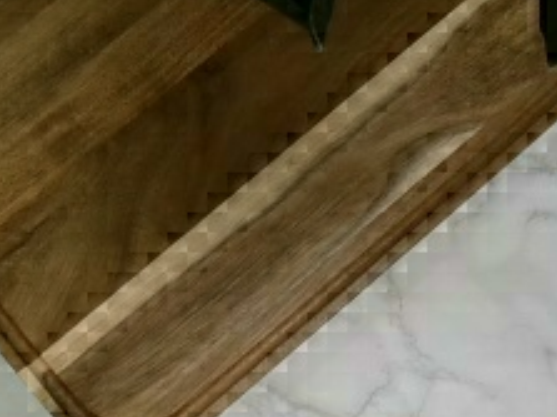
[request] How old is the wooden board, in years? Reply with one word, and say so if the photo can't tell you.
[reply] Unknown
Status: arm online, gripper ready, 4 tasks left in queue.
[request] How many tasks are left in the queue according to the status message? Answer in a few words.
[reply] 4 tasks
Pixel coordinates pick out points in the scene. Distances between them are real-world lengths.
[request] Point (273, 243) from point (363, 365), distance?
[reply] 87 mm
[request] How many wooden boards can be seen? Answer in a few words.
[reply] Just one board
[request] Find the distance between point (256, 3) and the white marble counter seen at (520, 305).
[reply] 237 mm
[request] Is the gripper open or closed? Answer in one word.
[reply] Open
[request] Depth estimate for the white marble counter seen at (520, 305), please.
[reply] 448 mm
